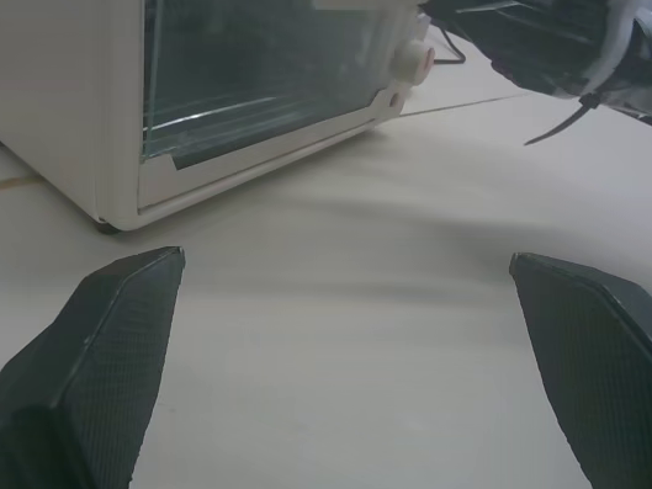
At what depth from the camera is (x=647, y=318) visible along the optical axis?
69mm

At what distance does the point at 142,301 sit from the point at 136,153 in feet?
0.504

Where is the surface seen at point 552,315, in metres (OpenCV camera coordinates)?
(0.039, 0.012, 0.085)

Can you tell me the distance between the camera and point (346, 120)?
1.156 ft

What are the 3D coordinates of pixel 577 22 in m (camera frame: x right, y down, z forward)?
(0.130, -0.115, 0.249)

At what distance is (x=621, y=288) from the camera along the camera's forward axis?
0.075m

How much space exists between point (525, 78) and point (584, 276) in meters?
0.224

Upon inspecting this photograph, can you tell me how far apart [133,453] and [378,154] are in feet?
1.135

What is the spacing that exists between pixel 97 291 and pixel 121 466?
1.01 inches

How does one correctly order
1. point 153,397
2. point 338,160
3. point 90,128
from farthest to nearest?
point 338,160 → point 90,128 → point 153,397

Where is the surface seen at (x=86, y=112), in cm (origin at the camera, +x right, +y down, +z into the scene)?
(-10.0, -5.6, 20.0)

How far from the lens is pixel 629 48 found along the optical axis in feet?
0.860

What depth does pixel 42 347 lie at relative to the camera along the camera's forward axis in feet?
0.202

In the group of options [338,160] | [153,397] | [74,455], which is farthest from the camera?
[338,160]

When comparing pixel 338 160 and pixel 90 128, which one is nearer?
pixel 90 128

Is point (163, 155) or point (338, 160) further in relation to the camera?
point (338, 160)

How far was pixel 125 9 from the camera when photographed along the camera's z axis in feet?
0.559

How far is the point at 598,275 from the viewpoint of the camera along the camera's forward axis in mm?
78

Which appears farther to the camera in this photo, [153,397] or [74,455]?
[153,397]

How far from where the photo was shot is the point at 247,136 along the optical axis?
0.900 ft

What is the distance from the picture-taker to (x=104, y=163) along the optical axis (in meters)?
0.209

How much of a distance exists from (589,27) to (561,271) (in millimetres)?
224

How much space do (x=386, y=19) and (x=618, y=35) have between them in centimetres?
13.6
